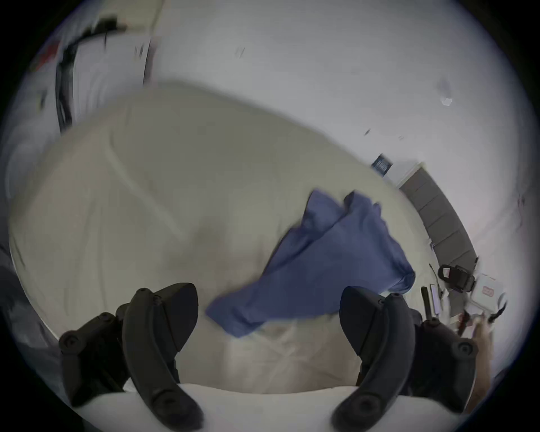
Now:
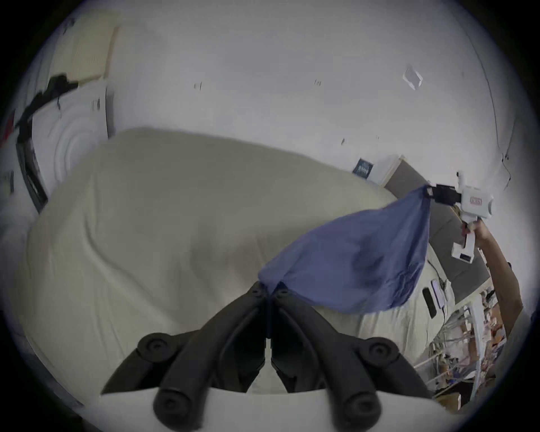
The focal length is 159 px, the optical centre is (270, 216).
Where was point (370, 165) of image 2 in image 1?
[389, 164]
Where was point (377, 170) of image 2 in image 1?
[395, 170]
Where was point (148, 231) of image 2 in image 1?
[171, 145]
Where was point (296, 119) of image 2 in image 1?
[326, 101]
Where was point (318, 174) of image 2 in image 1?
[338, 153]
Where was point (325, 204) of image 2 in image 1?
[340, 175]
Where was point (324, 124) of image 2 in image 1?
[352, 112]
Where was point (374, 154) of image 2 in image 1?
[395, 154]
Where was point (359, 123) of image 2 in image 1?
[385, 119]
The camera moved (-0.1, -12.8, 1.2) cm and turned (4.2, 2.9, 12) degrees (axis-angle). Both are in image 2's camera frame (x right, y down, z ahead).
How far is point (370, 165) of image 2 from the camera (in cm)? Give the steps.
Match in image 1: (389, 164)
Lens distortion: too large to triangulate
Depth by eye ~ 111.1 cm
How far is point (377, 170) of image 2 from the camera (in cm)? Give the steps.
Match in image 1: (395, 170)
Lens distortion: too large to triangulate
Depth by eye ~ 115.0 cm
